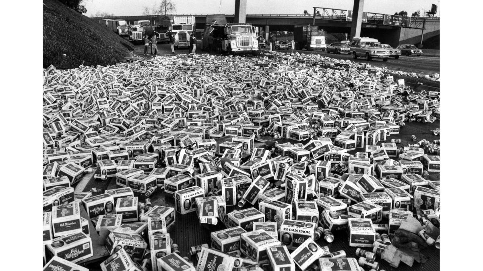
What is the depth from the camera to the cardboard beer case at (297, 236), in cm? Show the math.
Edges: (279, 234), (314, 234)
True span across the view: about 33.7 cm
Apparent span = 314 - 279 = 35 px
Focal length: about 360 px
Distance from the camera = focal length * true span / apparent span = 360 * 33.7 / 35 = 346.6 cm
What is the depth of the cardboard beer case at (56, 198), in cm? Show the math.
Edges: (43, 203), (74, 191)
True span across the view: about 36.4 cm
Apparent span = sqrt((74 - 43)^2 + (203 - 191)^2) = 33 px
Distance from the camera = focal length * true span / apparent span = 360 * 36.4 / 33 = 397.1 cm
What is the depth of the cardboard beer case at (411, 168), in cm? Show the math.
Edges: (399, 165), (423, 167)
True span across the view: about 34.5 cm
Apparent span = sqrt((423 - 399)^2 + (167 - 165)^2) = 24 px
Distance from the camera = focal length * true span / apparent span = 360 * 34.5 / 24 = 517.5 cm
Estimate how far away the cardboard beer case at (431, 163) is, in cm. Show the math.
Edges: (431, 155), (431, 172)
True span across the view: about 25.7 cm
Apparent span = 172 - 155 = 17 px
Distance from the camera = focal length * true span / apparent span = 360 * 25.7 / 17 = 544.2 cm
